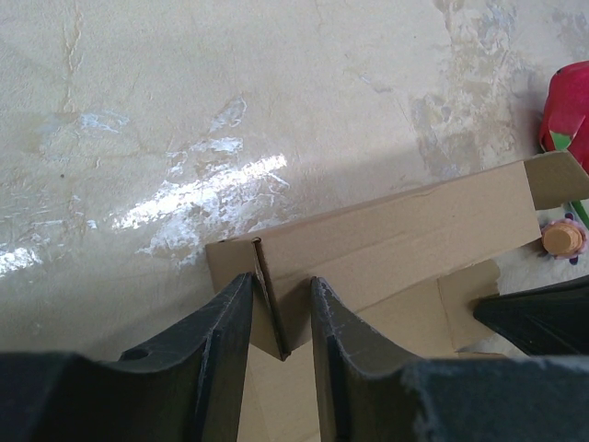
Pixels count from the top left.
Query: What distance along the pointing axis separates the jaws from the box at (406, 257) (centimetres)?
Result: 2.0cm
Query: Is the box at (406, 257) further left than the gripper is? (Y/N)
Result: N
